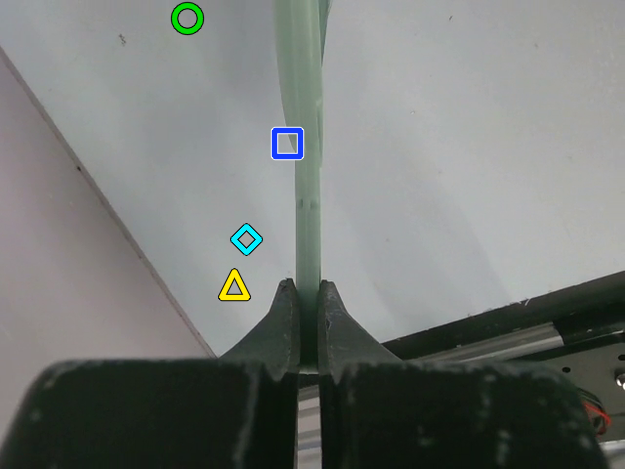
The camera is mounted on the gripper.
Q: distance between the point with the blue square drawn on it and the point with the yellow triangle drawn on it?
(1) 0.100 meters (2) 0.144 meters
(2)
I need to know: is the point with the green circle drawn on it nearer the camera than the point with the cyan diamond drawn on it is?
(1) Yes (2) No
(1)
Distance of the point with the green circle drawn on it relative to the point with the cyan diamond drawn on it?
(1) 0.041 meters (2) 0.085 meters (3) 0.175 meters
(3)
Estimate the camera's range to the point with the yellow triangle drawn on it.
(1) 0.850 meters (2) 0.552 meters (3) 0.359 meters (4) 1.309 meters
(3)
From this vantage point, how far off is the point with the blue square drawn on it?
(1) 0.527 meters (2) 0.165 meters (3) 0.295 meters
(3)
